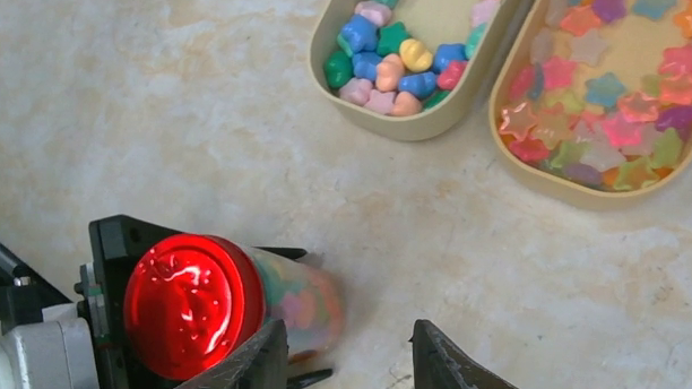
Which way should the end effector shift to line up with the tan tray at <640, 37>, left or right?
Right.
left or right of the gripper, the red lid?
Left.
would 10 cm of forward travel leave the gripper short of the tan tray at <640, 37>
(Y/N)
Y.
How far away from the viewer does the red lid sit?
20.4 cm.
